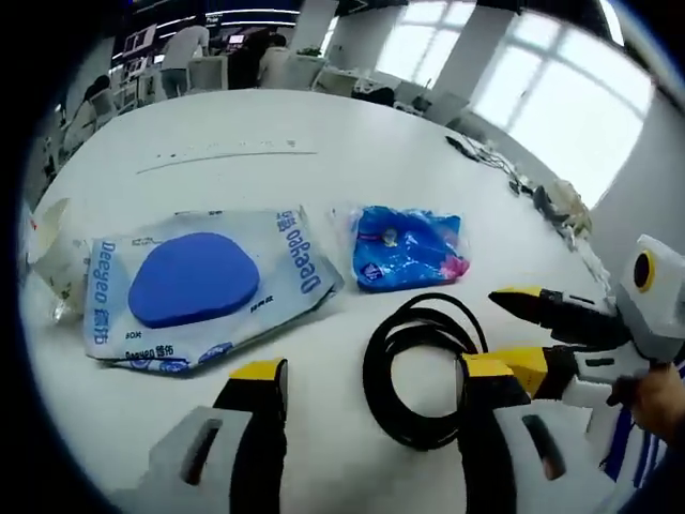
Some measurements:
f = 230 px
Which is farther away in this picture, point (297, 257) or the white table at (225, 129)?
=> Farther: the white table at (225, 129)
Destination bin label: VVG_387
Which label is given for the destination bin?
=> VVG_387
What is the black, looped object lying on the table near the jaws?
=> It is a coiled black cable.
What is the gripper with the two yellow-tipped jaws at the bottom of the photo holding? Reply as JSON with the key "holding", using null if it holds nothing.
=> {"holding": null}
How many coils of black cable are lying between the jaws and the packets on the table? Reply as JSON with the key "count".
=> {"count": 1}
